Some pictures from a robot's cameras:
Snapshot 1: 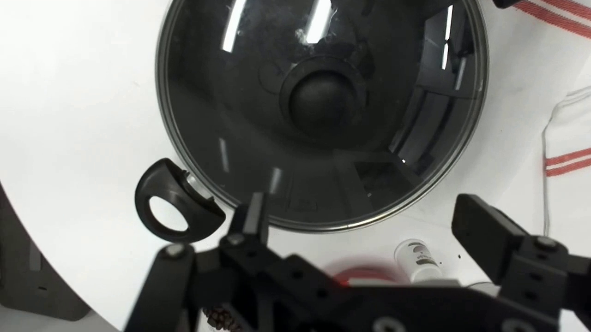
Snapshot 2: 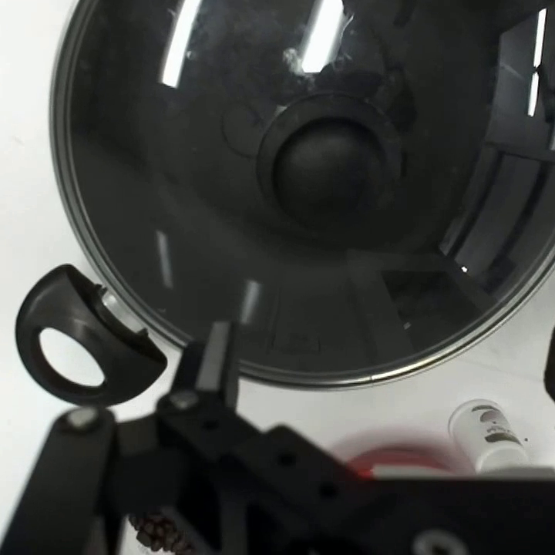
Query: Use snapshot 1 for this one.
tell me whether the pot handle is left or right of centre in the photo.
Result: left
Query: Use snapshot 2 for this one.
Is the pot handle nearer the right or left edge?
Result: left
